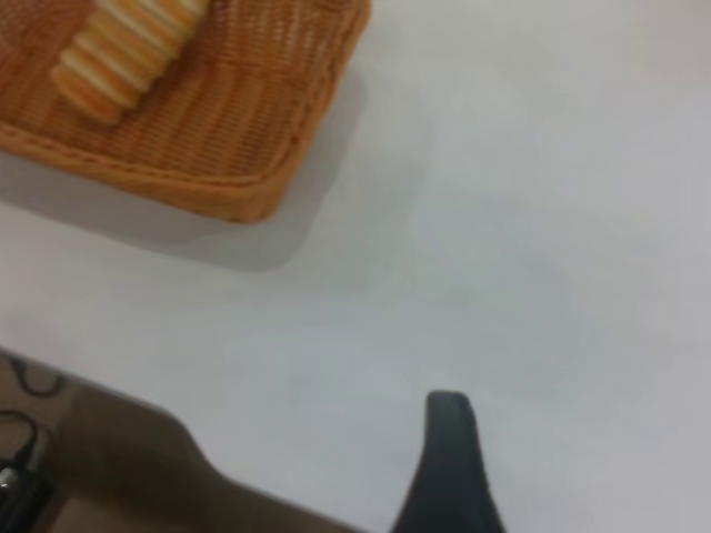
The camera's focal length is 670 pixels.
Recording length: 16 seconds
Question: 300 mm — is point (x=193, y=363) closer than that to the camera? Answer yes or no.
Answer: No.

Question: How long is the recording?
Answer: 16 seconds

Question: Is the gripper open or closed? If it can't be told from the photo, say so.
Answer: Can't tell from this view

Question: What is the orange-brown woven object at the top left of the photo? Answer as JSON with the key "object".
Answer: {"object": "basket"}

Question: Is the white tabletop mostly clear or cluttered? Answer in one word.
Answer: Clear

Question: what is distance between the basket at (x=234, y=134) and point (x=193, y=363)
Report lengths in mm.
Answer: 173

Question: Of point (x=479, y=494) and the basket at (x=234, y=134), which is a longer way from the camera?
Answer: basket at (x=234, y=134)

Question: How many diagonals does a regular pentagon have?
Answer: A regular pentagon has five diagonals.

